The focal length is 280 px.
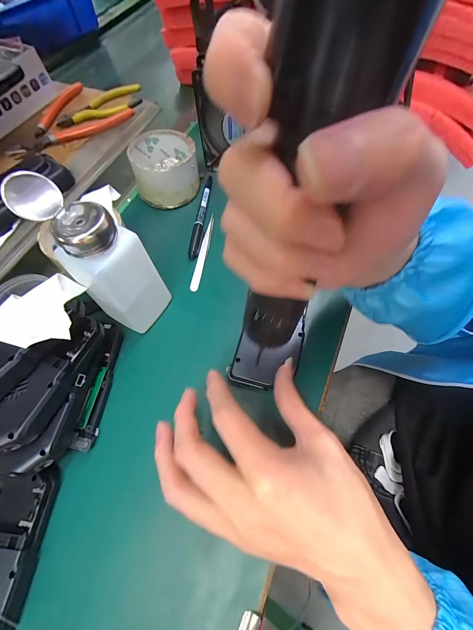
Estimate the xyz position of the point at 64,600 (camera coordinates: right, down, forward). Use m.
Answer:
(-0.114, 0.190, 0.187)

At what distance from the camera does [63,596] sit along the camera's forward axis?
0.19 m

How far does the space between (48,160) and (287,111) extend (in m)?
0.30

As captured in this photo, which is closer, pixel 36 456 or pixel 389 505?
pixel 36 456

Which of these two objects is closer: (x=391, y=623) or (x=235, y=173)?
(x=235, y=173)

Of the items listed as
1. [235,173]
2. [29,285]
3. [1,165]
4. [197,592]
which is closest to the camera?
[235,173]

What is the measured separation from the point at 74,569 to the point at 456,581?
0.838ft

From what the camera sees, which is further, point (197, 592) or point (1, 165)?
point (1, 165)

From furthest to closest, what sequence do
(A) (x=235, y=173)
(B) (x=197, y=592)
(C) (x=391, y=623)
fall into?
1. (B) (x=197, y=592)
2. (C) (x=391, y=623)
3. (A) (x=235, y=173)

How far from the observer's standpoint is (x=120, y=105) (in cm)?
36.3

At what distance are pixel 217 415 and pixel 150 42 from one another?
82.7cm

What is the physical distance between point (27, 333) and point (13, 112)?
32.9cm

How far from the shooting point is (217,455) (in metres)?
0.17

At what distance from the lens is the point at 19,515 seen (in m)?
0.21

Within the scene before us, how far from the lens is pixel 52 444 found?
8.48 inches

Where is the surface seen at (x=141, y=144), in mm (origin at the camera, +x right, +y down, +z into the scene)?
(-121, -218, 359)

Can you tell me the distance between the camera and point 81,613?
18.3cm

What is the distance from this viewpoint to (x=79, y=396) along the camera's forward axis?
0.24 meters

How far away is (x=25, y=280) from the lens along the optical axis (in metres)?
0.27

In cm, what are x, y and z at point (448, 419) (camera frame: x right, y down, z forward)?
(23.6, 11.7, 31.3)

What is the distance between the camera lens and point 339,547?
0.15 metres

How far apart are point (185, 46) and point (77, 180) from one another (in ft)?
1.25

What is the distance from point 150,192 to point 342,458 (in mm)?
346
